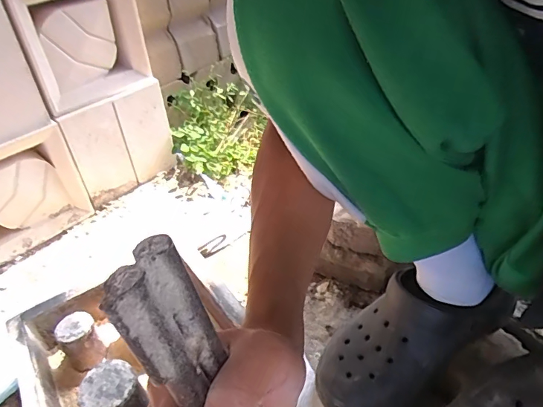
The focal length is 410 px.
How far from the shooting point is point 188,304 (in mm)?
167

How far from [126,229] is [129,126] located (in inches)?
8.17

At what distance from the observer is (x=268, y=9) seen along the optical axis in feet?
0.672

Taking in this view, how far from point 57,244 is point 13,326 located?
0.290 m

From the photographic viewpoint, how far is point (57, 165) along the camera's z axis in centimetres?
73.8

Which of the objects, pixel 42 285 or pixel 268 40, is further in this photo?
pixel 42 285

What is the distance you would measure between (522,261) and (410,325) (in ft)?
0.456

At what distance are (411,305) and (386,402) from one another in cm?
10.6

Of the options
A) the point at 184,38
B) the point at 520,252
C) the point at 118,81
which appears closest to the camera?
the point at 520,252

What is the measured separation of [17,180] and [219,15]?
563mm

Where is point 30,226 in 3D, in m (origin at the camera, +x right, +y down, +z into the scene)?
(-0.437, 0.042, 0.726)

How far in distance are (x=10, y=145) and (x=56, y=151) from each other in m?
0.095

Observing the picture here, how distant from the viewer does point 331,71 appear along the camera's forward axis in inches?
8.34

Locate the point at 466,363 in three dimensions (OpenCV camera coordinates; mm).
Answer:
(222, 183, 487)

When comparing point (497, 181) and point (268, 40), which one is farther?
point (497, 181)

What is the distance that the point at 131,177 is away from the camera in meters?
0.854

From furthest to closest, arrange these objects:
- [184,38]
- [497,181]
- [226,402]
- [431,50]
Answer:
1. [184,38]
2. [497,181]
3. [431,50]
4. [226,402]

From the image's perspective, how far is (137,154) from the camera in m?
0.852

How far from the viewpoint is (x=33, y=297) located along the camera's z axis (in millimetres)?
678

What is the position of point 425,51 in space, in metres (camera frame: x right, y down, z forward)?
(0.072, -0.071, 0.197)

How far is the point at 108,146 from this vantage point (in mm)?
800

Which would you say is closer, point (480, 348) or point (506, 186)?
point (506, 186)

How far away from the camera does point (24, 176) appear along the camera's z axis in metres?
0.689
